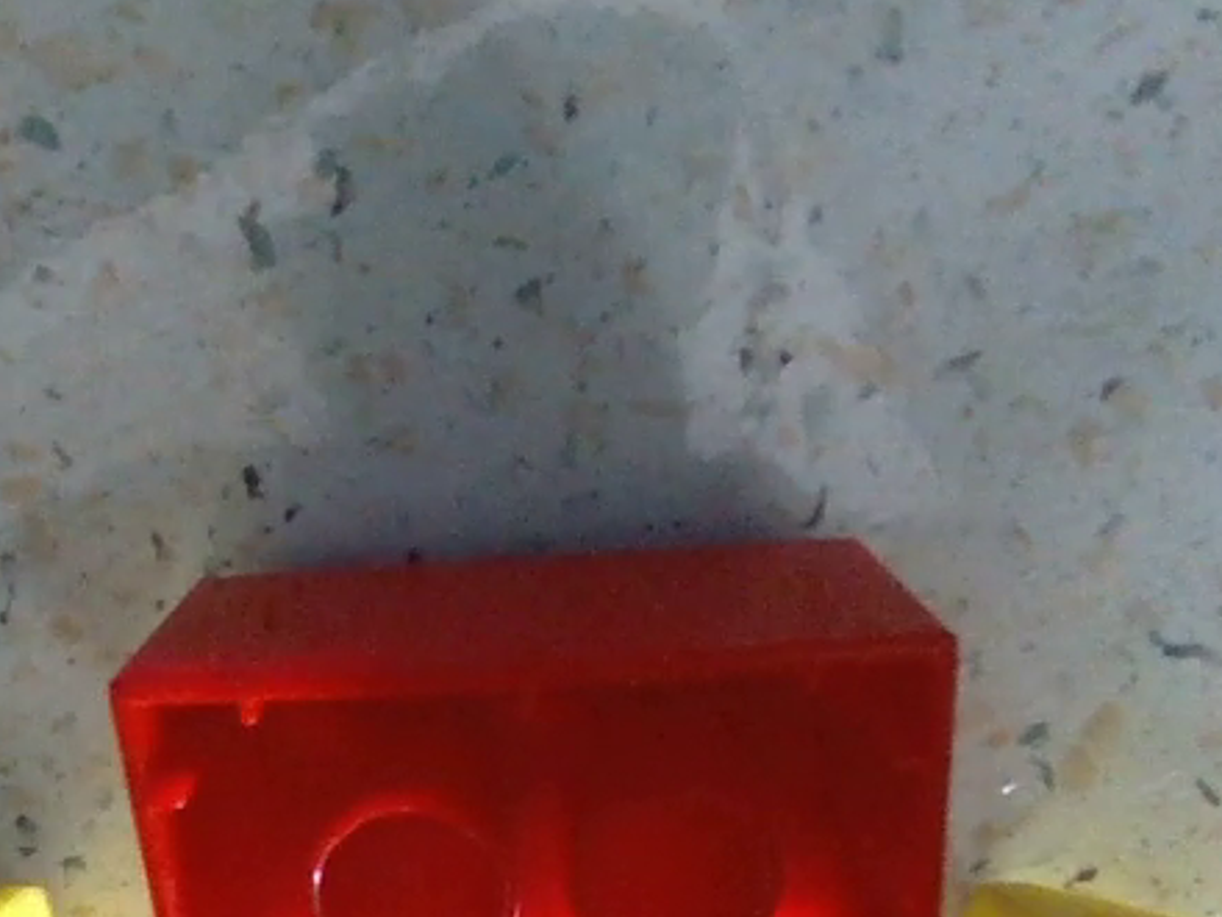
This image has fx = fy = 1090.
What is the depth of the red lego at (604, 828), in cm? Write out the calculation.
Physical span ≈ 4.8 cm
Endpoints: (142, 846), (941, 816)
Span in pixels = sqrt((941 - 142)^2 + (846 - 816)^2) = 800 px
Depth = focal length * physical span / span in pixels = 1090 * 4.8 / 800 = 6.5 cm
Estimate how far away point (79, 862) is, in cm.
9.2
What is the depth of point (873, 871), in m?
0.07
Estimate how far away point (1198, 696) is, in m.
0.09
